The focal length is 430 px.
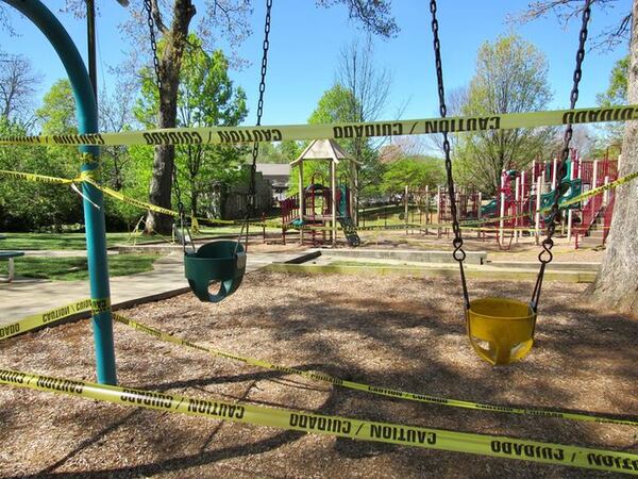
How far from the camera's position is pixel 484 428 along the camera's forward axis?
2.54 metres

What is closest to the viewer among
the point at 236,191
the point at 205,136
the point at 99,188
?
the point at 205,136

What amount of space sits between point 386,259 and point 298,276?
3735 millimetres

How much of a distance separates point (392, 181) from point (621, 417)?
37318 mm

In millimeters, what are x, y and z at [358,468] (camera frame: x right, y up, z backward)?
(199, -1144, -2152)

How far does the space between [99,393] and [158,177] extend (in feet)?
51.0

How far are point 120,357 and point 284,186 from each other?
61.2 meters

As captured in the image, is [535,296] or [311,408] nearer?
[535,296]

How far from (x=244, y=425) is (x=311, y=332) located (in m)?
1.80

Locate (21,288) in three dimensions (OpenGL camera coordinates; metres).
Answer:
(-4.24, -0.71, -6.15)

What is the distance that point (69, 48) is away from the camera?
8.32 feet

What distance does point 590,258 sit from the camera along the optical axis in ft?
32.2

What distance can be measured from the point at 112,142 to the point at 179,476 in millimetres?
1721

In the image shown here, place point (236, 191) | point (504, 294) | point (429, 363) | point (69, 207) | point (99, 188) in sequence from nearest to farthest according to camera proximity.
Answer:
1. point (99, 188)
2. point (429, 363)
3. point (504, 294)
4. point (69, 207)
5. point (236, 191)

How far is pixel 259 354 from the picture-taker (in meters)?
3.71

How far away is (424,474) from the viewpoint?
6.93 feet

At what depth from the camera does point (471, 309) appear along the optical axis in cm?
230

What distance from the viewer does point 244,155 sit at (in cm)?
2664

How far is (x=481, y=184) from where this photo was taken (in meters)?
29.9

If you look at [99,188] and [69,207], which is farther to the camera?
[69,207]

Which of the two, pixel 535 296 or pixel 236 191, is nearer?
pixel 535 296

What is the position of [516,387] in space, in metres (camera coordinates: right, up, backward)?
(1.41, -1.06, -3.07)

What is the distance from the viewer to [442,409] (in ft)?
9.04
